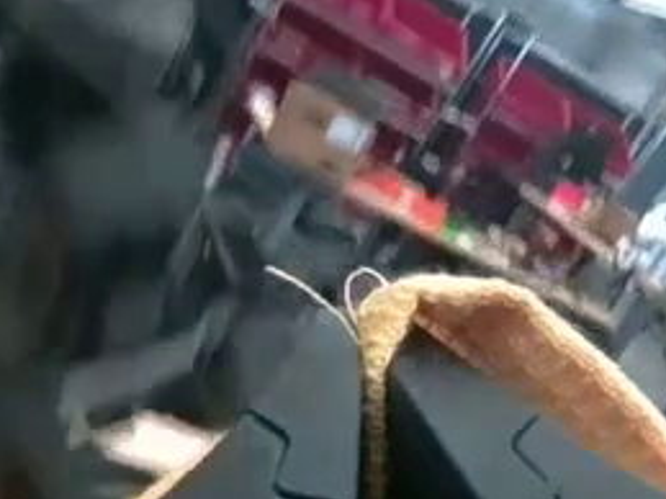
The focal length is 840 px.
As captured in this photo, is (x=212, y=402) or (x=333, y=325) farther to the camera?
(x=212, y=402)

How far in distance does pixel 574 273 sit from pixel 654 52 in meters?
1.78

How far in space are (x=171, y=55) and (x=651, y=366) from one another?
5.30 m

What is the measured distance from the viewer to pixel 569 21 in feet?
15.91

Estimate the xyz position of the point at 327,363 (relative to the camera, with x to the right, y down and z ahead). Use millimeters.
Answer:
(-1, 12, 88)

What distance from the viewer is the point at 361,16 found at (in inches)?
175.88

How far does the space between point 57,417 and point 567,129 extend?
4944mm

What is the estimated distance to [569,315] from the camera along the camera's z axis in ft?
11.81

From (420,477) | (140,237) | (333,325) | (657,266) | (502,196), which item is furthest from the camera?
(502,196)

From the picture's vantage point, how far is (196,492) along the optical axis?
62 millimetres

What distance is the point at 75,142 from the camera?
11.62 inches

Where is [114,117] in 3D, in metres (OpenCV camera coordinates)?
(-0.080, -0.048, 0.299)

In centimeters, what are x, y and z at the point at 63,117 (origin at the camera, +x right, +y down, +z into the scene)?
(-10.0, -4.9, 30.2)

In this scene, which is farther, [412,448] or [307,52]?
[307,52]

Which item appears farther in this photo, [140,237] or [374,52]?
[374,52]

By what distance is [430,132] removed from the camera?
185.50 inches

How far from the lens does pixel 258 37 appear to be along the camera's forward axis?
435.9cm

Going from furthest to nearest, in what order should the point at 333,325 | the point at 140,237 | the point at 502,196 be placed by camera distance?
the point at 502,196 → the point at 140,237 → the point at 333,325

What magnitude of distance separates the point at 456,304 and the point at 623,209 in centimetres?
447.1

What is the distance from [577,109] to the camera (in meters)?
4.94

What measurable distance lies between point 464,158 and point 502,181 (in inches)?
9.70

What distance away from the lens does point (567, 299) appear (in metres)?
3.67

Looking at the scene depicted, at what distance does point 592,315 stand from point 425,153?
111.2 cm
